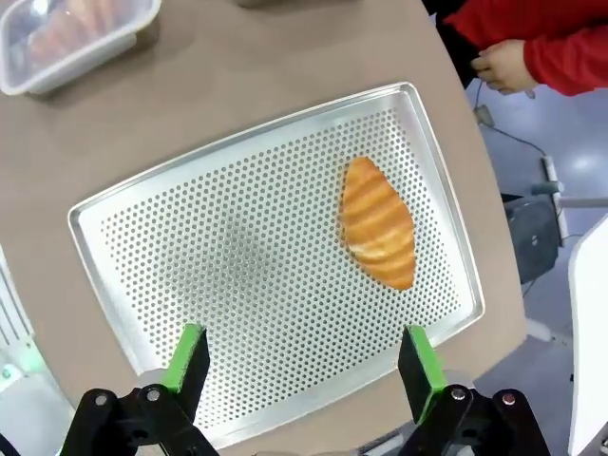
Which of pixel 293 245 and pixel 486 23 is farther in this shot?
pixel 486 23

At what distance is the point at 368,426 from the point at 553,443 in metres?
2.574

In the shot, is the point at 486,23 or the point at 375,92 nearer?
the point at 375,92

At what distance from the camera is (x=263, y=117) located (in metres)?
0.341

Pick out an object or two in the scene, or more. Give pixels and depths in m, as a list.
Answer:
- bread [377,236]: 0.324 m
- perforated tray [190,257]: 0.333 m

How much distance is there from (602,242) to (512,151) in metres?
1.169

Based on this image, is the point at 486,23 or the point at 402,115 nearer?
the point at 402,115

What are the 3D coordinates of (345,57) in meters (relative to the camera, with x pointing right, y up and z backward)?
(0.046, 0.201, -0.355)

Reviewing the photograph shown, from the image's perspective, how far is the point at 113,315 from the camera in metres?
0.312

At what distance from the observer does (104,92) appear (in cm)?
30.4

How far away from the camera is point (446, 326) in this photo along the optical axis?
39.6 cm

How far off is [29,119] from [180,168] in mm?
203

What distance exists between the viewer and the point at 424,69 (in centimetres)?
37.5

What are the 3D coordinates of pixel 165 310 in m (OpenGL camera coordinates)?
(-0.143, -0.078, -0.329)

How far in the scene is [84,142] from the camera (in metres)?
0.303

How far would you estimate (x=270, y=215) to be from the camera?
0.347 meters

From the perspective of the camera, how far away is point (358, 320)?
37.1 cm

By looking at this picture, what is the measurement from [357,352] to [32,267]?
0.382 m
